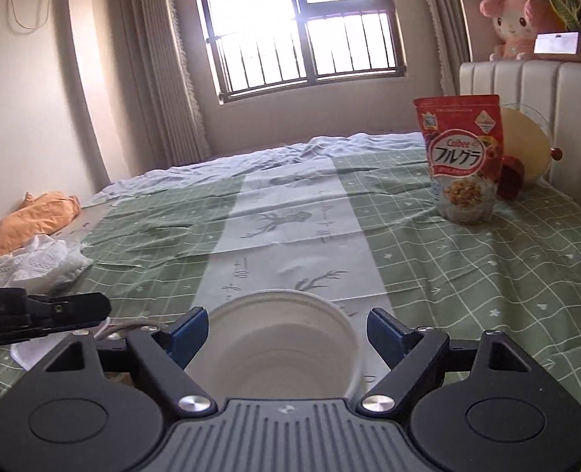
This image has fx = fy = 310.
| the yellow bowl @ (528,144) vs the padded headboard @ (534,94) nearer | yellow bowl |
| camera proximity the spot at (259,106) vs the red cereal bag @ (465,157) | red cereal bag @ (465,157) |
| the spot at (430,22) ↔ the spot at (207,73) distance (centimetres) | 169.8 |
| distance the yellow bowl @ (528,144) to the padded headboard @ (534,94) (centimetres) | 27.9 |
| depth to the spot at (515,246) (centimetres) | 44.0 |
